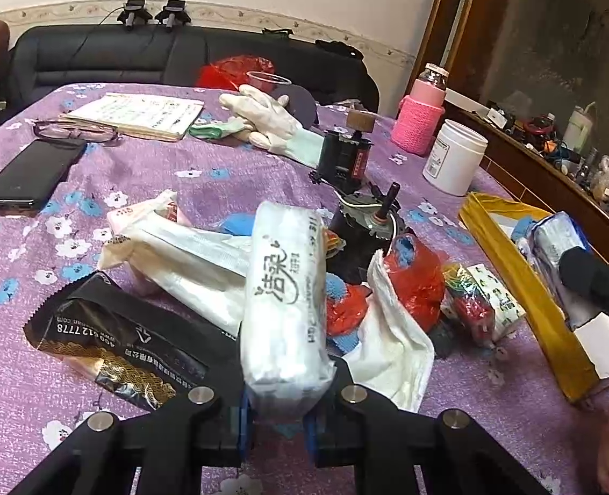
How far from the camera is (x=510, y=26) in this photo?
1.123 m

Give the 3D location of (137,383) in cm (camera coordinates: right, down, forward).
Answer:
(-8.2, 6.9, 14.0)

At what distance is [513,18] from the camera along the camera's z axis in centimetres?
109.5

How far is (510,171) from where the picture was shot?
101.8 cm

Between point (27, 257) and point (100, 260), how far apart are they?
0.085 meters

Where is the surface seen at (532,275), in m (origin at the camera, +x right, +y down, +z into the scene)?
(0.246, 0.030, 0.292)

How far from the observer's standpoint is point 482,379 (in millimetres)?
214

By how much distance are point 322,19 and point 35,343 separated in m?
1.876

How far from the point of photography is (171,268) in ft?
0.547

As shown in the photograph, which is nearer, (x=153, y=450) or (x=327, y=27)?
(x=153, y=450)

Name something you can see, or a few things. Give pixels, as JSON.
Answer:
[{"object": "white tissue pack", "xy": [287, 307]}]

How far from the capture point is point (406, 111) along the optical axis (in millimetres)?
591

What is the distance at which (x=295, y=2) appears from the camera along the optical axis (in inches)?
54.03

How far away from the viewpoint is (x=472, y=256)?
0.361 meters

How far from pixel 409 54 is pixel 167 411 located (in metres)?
2.170

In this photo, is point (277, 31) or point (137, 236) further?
point (277, 31)

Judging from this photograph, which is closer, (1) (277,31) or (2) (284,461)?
(2) (284,461)

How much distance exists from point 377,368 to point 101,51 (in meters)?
1.533
